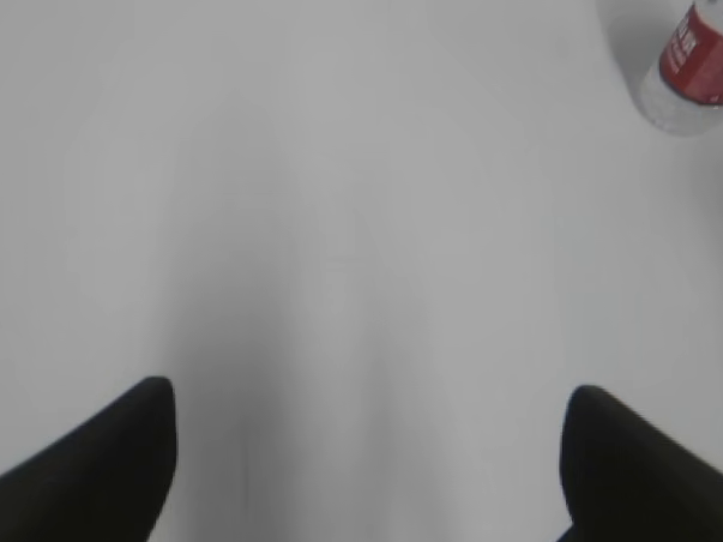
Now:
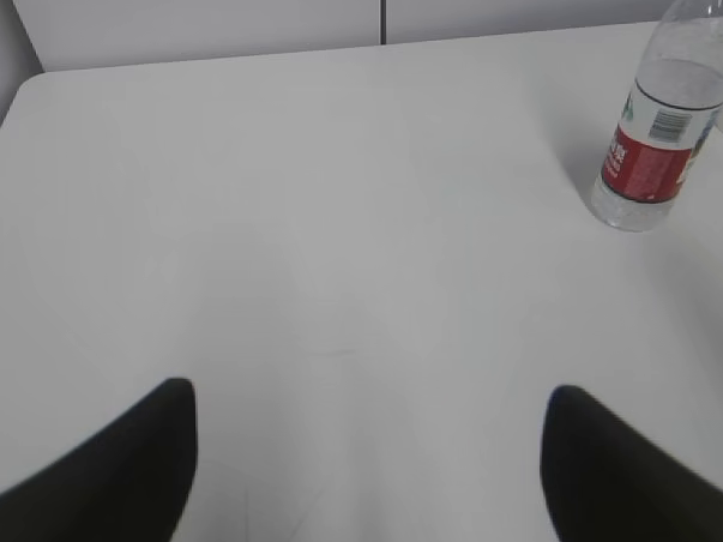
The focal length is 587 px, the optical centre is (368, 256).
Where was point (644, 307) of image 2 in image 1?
[684, 228]
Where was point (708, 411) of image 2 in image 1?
out of view
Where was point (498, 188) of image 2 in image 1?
[532, 72]
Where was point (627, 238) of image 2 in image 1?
[676, 142]
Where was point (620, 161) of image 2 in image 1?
[687, 53]
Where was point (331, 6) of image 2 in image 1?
out of view
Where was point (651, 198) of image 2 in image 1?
[714, 100]
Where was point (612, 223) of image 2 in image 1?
[659, 123]
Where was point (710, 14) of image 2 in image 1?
out of view
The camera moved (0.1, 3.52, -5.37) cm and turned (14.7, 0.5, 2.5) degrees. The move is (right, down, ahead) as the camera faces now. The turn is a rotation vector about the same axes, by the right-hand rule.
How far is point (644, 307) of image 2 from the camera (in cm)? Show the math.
Same point in image 1: (684, 228)
Lens distortion: small
With the camera's turn undone = (684, 228) rotated by (-14.7, -0.5, -2.5) degrees = (685, 366)
Disparity in y = 366 - 307 = 59 px
Pixels from centre = 366 - 256 = 110 px
Depth = (focal length × move down - pixels from centre × move ahead) / disparity = (587 × 3.52 - 110 × (-5.37)) / 59 = (2066.24 - (-590.7)) / 59 = 2656.94 / 59 = 45.0 cm
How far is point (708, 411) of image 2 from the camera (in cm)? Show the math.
Same point in image 1: out of view, so can't triangulate
Estimated depth ≈ 38.3 cm
